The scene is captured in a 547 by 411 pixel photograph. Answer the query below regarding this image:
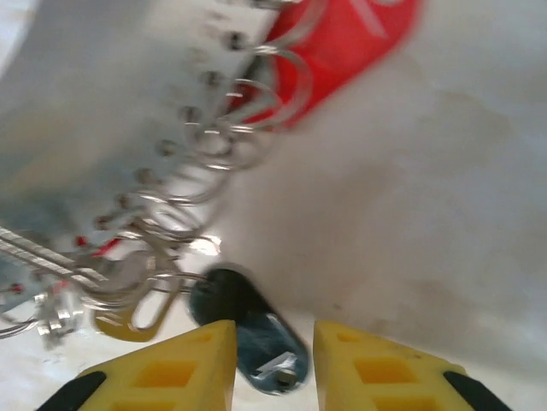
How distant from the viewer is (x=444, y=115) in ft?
0.26

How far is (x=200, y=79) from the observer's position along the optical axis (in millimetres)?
85

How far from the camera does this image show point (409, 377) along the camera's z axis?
6.5 centimetres

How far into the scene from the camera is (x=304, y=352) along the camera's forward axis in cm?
10.5

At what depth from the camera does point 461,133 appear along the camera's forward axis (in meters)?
0.08

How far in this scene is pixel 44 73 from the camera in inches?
3.60

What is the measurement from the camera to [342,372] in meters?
0.06

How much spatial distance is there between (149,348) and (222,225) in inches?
1.46

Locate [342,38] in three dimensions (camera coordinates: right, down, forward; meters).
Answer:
(0.015, -0.038, 0.074)

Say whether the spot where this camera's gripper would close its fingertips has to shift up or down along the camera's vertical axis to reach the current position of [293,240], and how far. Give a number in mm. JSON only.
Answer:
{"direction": "up", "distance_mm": 27}

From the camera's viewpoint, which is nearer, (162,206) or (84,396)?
(84,396)

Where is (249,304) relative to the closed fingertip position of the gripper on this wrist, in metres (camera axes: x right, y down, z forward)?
(-0.008, -0.006, 0.009)

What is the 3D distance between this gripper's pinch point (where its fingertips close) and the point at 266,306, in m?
0.01

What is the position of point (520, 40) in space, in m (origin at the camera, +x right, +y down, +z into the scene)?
(0.054, -0.037, 0.072)

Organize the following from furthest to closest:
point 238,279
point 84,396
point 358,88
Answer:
point 238,279 > point 358,88 > point 84,396

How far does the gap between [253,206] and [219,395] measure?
0.05m

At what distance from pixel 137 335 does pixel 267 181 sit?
62 millimetres

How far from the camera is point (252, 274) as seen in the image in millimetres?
100

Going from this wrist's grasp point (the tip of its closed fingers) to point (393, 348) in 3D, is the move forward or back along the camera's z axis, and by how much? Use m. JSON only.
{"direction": "back", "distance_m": 0.021}

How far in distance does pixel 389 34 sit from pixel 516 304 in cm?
7.8

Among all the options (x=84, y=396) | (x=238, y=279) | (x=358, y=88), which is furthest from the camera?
(x=238, y=279)

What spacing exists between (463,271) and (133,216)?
9.2 cm

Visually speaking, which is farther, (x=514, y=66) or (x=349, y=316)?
(x=349, y=316)

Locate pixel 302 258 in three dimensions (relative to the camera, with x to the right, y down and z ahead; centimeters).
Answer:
(0.8, 1.4, 9.6)

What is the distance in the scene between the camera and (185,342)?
0.08 m

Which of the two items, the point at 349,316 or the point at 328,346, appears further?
the point at 349,316
